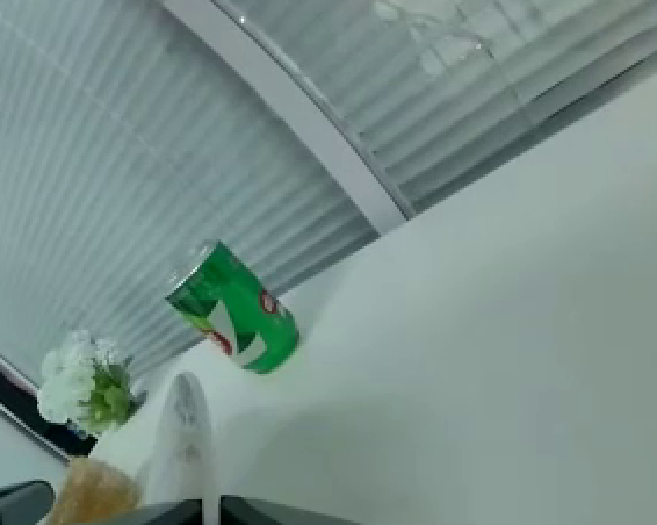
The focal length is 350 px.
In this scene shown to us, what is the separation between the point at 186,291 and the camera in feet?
0.77

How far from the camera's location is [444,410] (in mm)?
162

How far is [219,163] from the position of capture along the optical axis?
38.9 centimetres

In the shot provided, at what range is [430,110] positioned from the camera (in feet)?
1.11

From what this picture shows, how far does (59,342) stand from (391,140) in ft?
2.60

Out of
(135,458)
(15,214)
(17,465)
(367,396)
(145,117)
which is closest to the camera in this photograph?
(367,396)

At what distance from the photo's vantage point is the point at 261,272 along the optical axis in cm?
46.5

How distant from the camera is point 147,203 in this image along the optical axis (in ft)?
1.40

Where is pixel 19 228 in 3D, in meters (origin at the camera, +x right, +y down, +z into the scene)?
(-0.528, -0.085, 0.466)

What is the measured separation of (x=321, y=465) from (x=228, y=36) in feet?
1.15

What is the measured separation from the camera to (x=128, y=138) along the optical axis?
378mm

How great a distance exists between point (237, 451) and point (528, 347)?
0.20 metres

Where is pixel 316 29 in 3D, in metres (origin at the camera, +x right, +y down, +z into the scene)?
(0.000, -0.214, 0.309)

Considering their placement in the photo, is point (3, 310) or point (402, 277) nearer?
point (402, 277)

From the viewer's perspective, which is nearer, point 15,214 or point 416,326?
point 416,326

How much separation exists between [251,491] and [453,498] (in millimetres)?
126

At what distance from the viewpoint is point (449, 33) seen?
299 millimetres
